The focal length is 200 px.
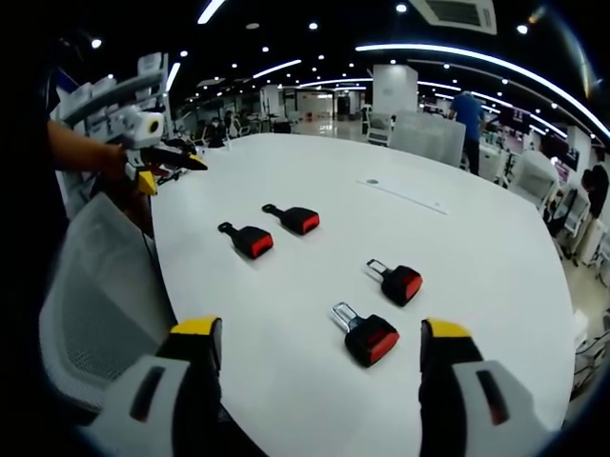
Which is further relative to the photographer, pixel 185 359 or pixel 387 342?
pixel 387 342

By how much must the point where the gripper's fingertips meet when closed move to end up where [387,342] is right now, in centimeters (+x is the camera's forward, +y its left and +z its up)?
(5.5, -7.6, -5.4)

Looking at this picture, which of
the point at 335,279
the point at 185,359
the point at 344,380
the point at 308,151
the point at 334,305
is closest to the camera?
the point at 185,359

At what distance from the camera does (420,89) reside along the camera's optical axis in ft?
15.083

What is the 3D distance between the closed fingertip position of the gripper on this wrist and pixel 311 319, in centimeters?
12.1

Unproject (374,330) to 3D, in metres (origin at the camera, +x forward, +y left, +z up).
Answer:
(0.192, -0.066, -0.106)

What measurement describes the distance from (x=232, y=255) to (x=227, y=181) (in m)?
0.434

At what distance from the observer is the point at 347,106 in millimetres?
5361

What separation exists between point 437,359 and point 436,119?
4.125 feet

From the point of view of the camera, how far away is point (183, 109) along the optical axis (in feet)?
15.780

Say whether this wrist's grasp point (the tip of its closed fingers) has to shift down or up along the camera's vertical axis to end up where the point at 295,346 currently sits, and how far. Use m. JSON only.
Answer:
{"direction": "down", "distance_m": 0.069}

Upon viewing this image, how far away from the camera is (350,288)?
0.900 feet

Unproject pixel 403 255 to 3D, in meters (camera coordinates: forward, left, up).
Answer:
(0.323, -0.158, -0.039)

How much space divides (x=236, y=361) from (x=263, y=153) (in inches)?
39.80

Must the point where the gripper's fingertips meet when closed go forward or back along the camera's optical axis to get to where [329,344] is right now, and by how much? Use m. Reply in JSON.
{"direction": "forward", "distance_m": 0.082}

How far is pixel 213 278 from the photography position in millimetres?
294

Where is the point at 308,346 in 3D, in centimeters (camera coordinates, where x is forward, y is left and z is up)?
(20.6, 0.5, -13.1)

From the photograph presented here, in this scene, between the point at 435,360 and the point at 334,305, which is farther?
the point at 334,305

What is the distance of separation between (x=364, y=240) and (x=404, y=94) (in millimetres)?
5653

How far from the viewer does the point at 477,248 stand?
321mm

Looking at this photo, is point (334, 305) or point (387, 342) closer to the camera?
point (387, 342)

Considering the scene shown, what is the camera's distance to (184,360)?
6.1cm

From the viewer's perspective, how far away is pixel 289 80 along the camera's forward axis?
5443mm

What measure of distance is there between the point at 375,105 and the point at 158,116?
231.42 inches

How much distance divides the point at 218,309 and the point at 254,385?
12.1cm

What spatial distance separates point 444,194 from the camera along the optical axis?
0.534 meters

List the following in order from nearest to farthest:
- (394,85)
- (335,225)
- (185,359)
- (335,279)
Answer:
(185,359)
(335,279)
(335,225)
(394,85)
